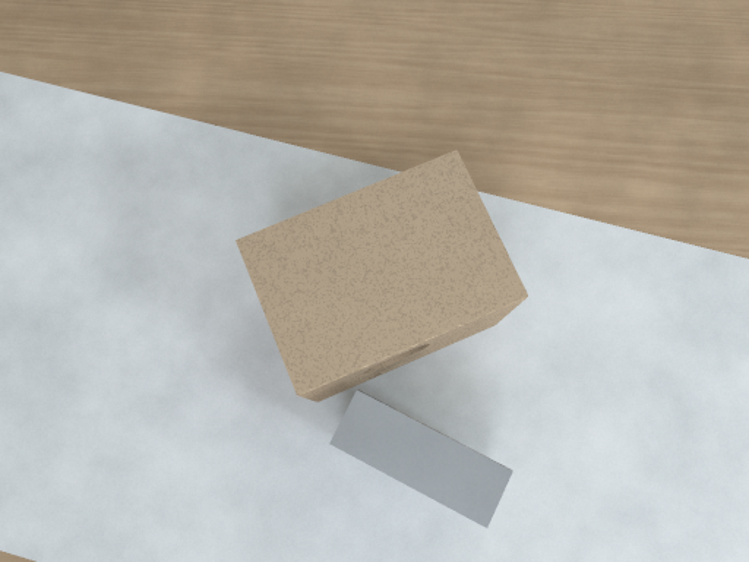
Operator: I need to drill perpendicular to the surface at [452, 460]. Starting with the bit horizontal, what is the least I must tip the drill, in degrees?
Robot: approx. 90°
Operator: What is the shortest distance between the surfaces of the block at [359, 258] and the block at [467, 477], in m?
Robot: approx. 0.006 m
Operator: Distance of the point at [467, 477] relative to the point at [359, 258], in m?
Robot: approx. 0.110 m
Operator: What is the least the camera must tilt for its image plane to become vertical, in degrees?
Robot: approx. 78°
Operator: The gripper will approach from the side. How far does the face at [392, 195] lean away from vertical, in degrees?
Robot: approx. 90°
